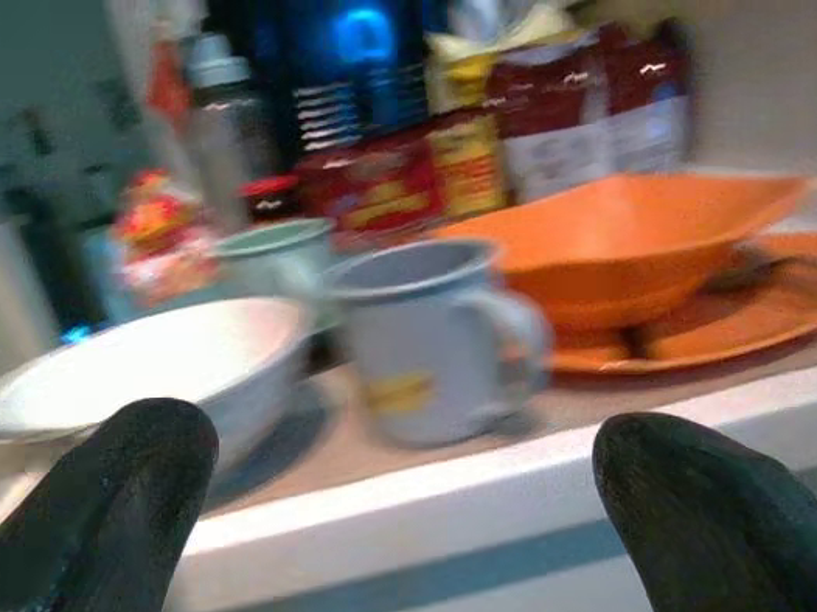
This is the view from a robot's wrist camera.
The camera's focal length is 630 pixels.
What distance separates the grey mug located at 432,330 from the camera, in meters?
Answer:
The depth is 0.262m.
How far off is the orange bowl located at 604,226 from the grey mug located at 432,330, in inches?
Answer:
Best guess: 9.0in.
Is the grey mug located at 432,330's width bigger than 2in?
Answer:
yes
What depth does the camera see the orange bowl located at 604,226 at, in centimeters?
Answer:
42.5cm.
